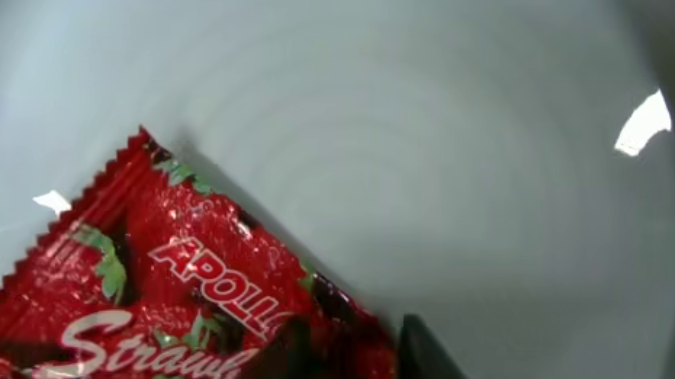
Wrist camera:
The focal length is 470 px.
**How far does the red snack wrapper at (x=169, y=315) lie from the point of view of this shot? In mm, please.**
94 millimetres

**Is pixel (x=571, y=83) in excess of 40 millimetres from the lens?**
yes

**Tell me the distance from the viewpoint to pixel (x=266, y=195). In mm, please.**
100 millimetres

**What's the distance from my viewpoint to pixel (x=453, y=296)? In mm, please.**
101 millimetres

